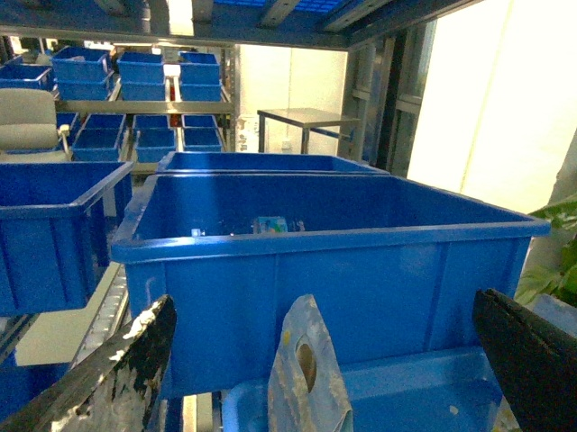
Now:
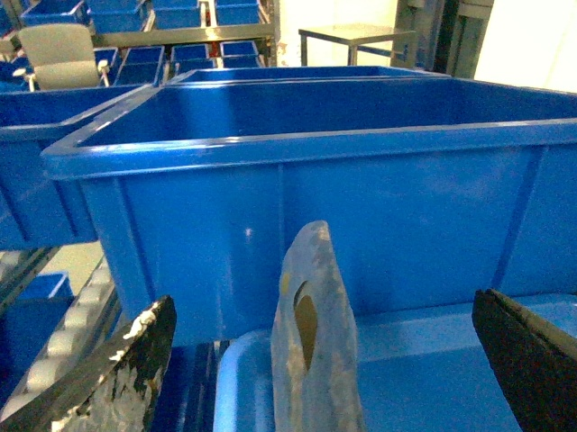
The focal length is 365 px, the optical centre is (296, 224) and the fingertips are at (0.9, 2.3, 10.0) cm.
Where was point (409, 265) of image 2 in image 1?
[364, 326]
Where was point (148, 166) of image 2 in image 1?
[188, 255]
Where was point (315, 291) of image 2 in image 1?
[311, 340]
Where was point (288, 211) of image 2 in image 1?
[280, 288]
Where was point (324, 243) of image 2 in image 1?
[314, 309]
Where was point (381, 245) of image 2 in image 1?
[344, 312]
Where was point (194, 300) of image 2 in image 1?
[206, 356]
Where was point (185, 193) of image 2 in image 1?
[208, 275]
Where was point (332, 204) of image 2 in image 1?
[310, 283]
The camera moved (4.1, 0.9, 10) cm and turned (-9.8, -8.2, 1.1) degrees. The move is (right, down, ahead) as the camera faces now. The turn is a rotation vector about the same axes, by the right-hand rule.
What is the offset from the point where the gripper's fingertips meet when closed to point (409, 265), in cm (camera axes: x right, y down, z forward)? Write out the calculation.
Match in image 1: (364, 326)
Lens distortion: small
Corrected for the turn = (364, 326) rotated by (9.8, 8.2, -1.1) degrees = (418, 262)
Disparity in x = 418 - 409 = 9 px, too small to triangulate
Estimated depth ≈ 29.0 cm
Right of the camera = (x - centre x) * depth / focal length = (409 - 296) * 29.0 / 365 = 9.0 cm
Down from the camera = (y - centre y) * depth / focal length = (265 - 224) * 29.0 / 365 = 3.3 cm
Offset = (right, down, depth) - fingertips = (9.0, 3.3, 29.0) - (0.9, 2.3, 10.0) = (8.1, 1.0, 19.0) cm
Would the fingertips close on that exact spot? no
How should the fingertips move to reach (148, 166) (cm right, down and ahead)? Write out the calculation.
Match in image 1: (188, 255)
Lens distortion: small
Corrected for the turn = (188, 255) rotated by (9.8, 8.2, -1.1) degrees = (243, 194)
Disparity in x = 243 - 148 = 95 px
Pixels from centre = 243 - 296 = -53 px
Depth = (focal length * move right - pixels from centre * move ahead) / disparity = (365 * 4.1 - (-53) * 10) / 95 = (1496.5 - (-530)) / 95 = 2026.5 / 95 = 21.3 cm
Right of the camera = (x - centre x) * depth / focal length = (148 - 296) * 21.3 / 365 = -8.6 cm
Down from the camera = (y - centre y) * depth / focal length = (166 - 224) * 21.3 / 365 = -3.4 cm
Offset = (right, down, depth) - fingertips = (-8.6, -3.4, 21.3) - (0.9, 2.3, 10.0) = (-9.5, -5.7, 11.3) cm
Would the fingertips close on that exact spot? no
